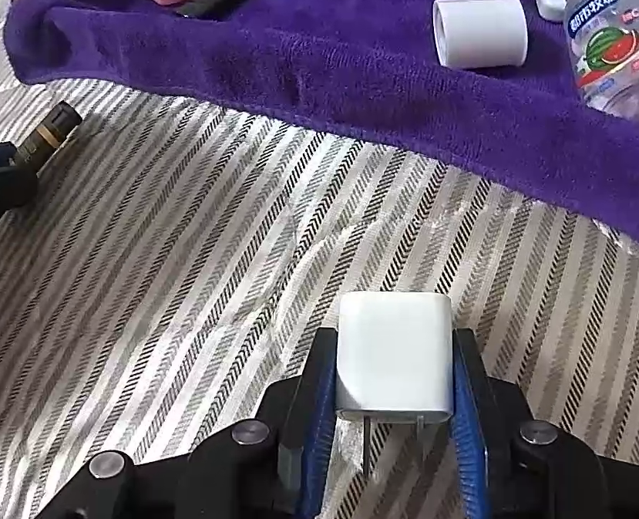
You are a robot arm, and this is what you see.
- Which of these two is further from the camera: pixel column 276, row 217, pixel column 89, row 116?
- Pixel column 89, row 116
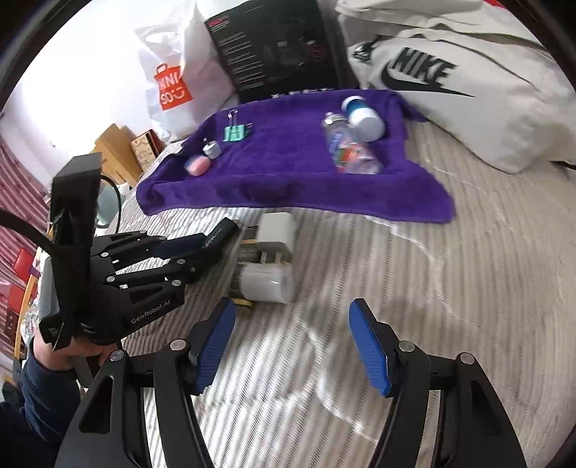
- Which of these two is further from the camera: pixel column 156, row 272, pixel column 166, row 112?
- Pixel column 166, row 112
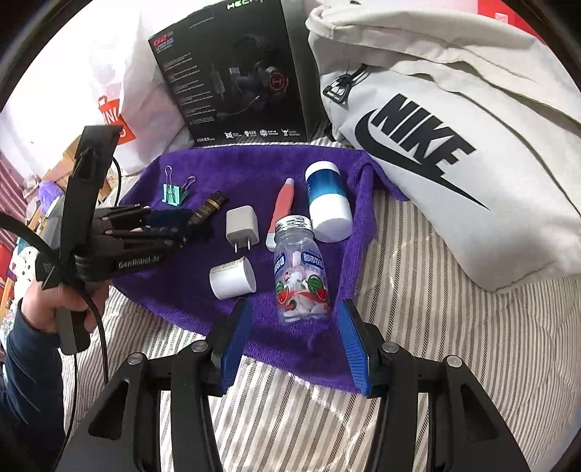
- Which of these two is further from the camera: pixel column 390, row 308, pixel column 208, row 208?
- Pixel column 208, row 208
